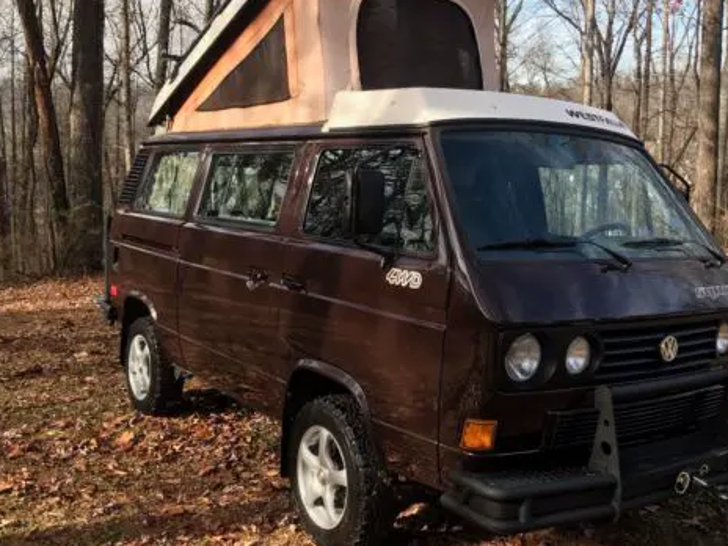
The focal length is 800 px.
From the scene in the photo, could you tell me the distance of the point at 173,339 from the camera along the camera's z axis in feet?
19.6

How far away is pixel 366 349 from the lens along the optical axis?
3877mm

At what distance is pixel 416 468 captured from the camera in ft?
12.0

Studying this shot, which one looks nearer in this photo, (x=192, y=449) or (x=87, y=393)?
(x=192, y=449)

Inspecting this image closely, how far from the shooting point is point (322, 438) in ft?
13.9

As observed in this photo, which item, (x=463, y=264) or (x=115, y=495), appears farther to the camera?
(x=115, y=495)

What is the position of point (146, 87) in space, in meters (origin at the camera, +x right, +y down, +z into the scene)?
(-8.31, -7.13, 30.68)

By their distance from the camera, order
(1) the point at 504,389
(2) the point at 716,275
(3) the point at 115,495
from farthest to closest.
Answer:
1. (3) the point at 115,495
2. (2) the point at 716,275
3. (1) the point at 504,389

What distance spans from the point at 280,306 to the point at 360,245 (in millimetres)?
777

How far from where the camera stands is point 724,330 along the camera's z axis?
13.1 feet

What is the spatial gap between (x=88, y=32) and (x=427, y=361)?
1474 centimetres

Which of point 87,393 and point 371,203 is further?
point 87,393

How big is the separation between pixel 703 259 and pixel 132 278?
4490 millimetres

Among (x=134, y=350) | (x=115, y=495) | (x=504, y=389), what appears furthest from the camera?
(x=134, y=350)

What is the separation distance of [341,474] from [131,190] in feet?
12.9

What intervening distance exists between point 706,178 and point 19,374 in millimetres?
12510

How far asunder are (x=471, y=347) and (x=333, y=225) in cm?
129

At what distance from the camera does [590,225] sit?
4043 mm

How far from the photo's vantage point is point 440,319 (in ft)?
11.4

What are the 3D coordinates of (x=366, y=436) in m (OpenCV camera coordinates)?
(0.01, 0.80, 3.95)

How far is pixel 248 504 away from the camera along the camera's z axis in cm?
492

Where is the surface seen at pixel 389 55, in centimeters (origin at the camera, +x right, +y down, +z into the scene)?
(18, -154, 561)

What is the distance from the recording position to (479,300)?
3.34m
